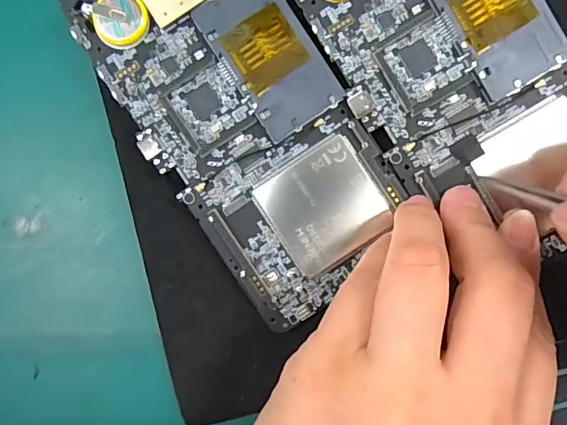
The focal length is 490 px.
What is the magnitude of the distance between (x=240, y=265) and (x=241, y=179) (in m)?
0.03

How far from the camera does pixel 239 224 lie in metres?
0.19

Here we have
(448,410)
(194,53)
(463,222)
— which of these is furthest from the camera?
(194,53)

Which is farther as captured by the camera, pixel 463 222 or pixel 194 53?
pixel 194 53

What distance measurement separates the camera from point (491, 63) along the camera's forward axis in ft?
0.56

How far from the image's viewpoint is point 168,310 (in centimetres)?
19.6

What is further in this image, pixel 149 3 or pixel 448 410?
pixel 149 3

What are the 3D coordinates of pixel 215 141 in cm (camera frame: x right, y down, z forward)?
(-2.6, -2.7, 18.3)

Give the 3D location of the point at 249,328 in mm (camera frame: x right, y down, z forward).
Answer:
(-13, 44, 188)

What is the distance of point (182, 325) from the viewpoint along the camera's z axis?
0.19 meters

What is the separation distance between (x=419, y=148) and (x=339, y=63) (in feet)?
0.14

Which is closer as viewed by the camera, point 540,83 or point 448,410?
point 448,410

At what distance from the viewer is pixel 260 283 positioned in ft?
0.60

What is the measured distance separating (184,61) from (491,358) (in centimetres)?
14.2

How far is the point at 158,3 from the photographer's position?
17.7 centimetres

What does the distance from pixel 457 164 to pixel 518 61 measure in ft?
0.14

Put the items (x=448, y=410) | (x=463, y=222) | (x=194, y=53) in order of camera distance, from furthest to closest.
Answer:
1. (x=194, y=53)
2. (x=463, y=222)
3. (x=448, y=410)

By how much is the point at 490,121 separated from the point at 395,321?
89mm

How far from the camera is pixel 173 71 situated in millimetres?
182

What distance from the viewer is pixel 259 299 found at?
185 millimetres

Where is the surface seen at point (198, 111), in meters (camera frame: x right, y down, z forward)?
(-0.032, -0.038, 0.183)

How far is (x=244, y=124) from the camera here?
0.18 m
